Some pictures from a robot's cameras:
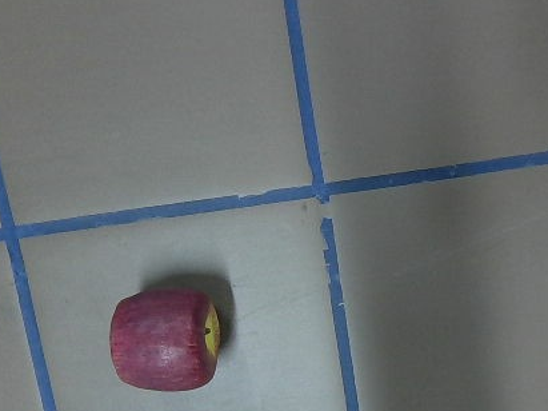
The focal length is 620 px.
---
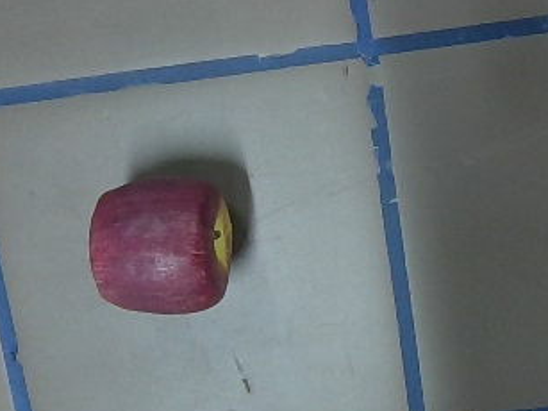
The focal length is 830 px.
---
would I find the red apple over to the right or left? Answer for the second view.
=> left
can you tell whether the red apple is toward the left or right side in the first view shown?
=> left
